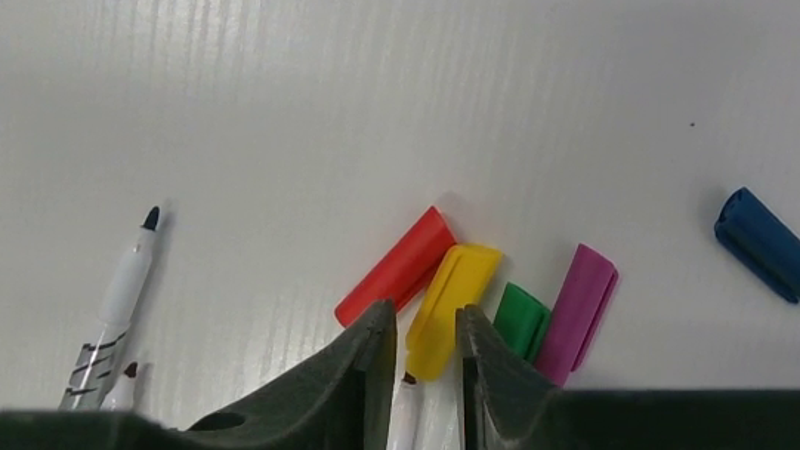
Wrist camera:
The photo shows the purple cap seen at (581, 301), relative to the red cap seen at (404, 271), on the right.
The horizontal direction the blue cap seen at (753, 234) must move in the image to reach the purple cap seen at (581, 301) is left.
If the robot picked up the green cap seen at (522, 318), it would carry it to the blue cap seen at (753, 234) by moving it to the right in the frame.
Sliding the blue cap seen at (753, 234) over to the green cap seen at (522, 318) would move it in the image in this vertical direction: down.
